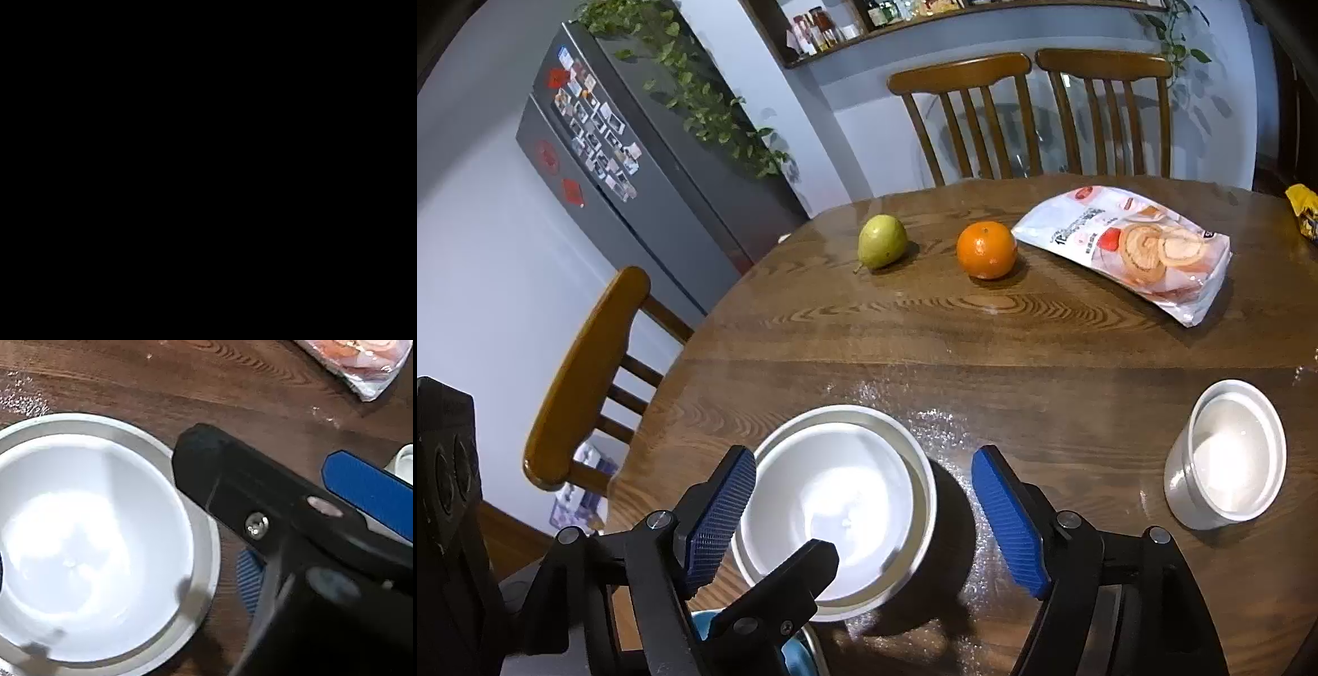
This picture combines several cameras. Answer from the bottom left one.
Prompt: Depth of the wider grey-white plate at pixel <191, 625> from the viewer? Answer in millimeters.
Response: 180 millimeters.

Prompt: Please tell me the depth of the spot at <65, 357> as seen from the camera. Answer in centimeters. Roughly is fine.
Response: 28 centimeters.

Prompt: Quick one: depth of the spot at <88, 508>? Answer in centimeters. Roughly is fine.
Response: 22 centimeters.

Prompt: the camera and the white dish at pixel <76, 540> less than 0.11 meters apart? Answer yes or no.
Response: No.

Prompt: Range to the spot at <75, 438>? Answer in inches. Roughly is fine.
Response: 8 inches.

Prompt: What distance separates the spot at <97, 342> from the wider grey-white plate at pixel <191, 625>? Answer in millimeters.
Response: 240 millimeters.

